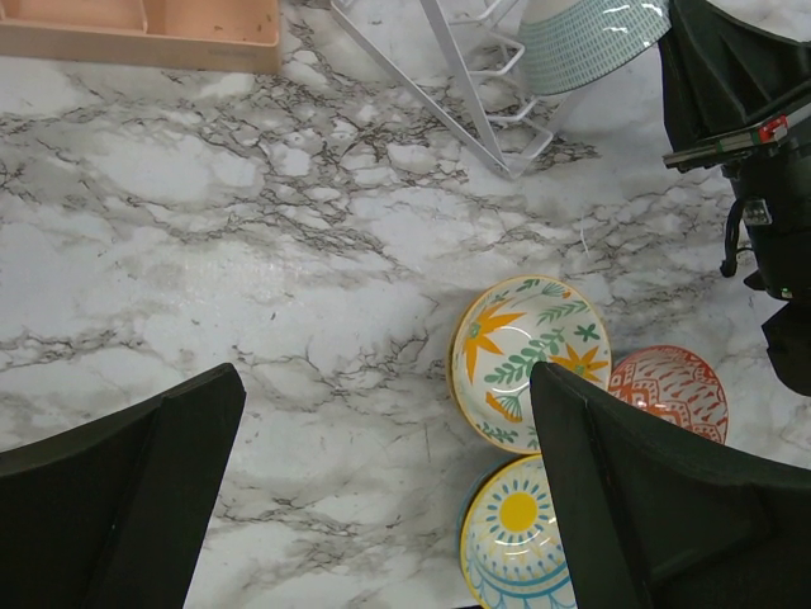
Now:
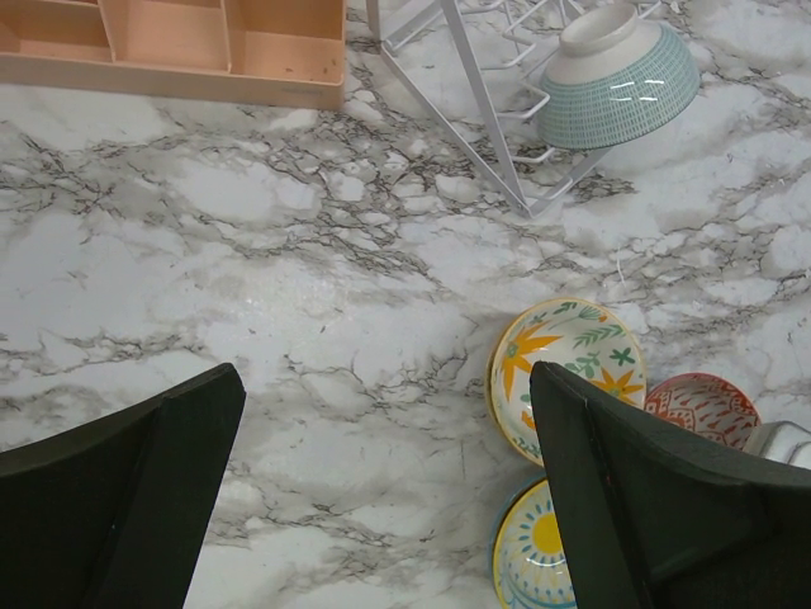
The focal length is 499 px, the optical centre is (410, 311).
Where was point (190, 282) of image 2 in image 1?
[122, 272]
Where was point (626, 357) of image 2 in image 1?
[591, 333]
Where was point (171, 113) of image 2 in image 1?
[84, 80]
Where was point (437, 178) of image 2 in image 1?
[390, 147]
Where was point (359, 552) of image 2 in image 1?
[324, 543]
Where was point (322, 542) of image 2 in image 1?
[285, 536]
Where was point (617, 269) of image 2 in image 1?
[581, 239]
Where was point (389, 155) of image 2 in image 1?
[336, 123]
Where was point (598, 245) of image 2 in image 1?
[561, 214]
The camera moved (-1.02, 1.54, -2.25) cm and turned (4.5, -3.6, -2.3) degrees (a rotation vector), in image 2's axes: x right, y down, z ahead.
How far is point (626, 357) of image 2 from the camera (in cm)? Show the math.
In image 1: (591, 333)
Lens distortion: small
Without the rotation = (591, 333) rotated by (-4.5, 3.6, 2.3) degrees = (627, 382)
Shift in y = 382 − 357 = 25 px
Pixels from centre = 382 − 311 = 71 px
Depth = (focal length × move down − pixels from centre × move ahead) / shift = (499 × 1.54 − 71 × (-2.25)) / 25 = (768.46 − (-159.75)) / 25 = 928.21 / 25 = 37.1 cm
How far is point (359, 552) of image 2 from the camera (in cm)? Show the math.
In image 1: (324, 543)
Lens distortion: small
Without the rotation = (324, 543) rotated by (-4.5, 3.6, 2.3) degrees = (343, 587)
Shift in y = 587 − 552 = 35 px
Pixels from centre = 587 − 311 = 276 px
Depth = (focal length × move down − pixels from centre × move ahead) / shift = (499 × 1.54 − 276 × (-2.25)) / 35 = (768.46 − (-621)) / 35 = 1389.46 / 35 = 39.7 cm
